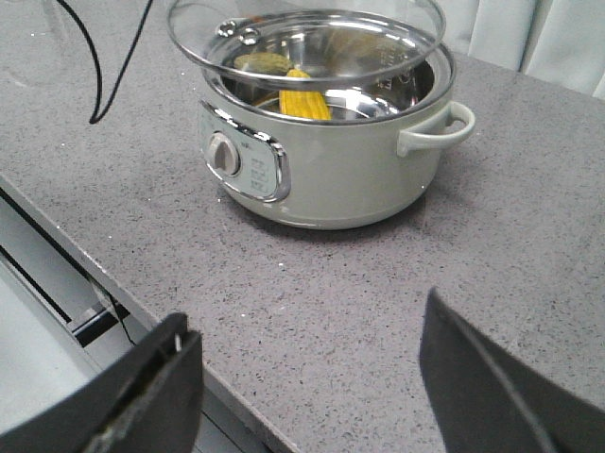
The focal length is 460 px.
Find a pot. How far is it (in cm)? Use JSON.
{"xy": [347, 170], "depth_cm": 38.6}
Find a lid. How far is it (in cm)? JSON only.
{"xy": [347, 42], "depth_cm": 52.2}
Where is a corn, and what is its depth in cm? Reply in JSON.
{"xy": [303, 104], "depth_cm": 45.6}
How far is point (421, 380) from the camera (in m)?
0.349
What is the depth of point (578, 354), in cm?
36.7
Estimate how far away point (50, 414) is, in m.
0.072
